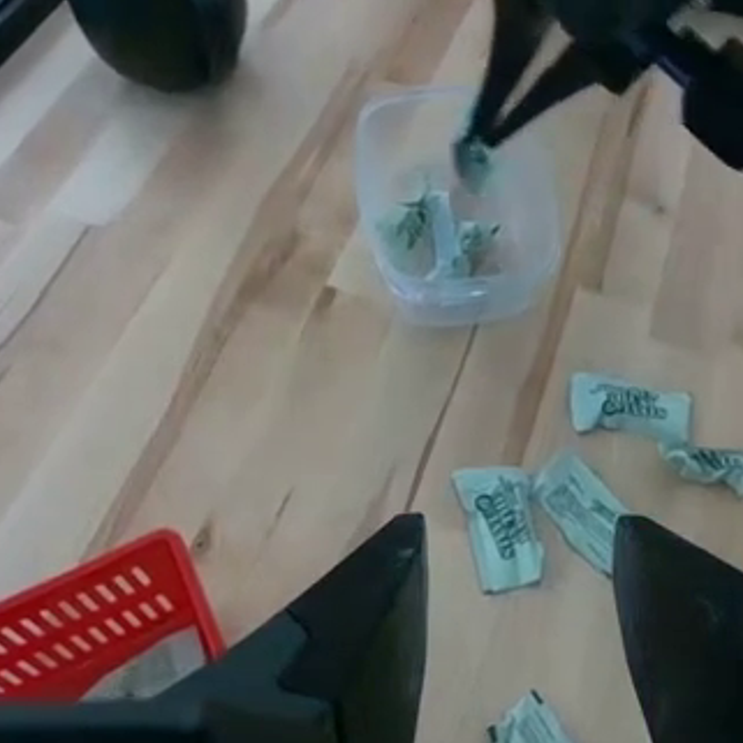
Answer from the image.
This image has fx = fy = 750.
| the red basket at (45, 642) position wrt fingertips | Left 17 centimetres; down 13 centimetres; forward 14 centimetres. |
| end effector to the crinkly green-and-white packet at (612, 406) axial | 25 centimetres. |
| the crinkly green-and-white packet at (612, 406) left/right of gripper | Right. |
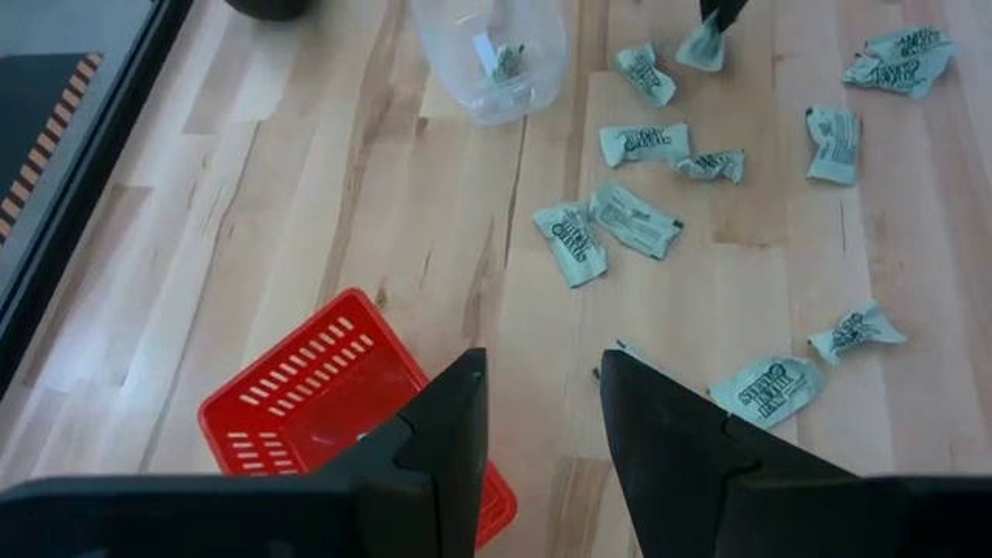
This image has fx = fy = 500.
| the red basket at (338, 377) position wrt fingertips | Left 11 centimetres; down 11 centimetres; forward 19 centimetres. |
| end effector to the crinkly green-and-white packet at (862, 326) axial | 16 centimetres. |
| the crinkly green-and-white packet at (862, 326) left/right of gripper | Right. |
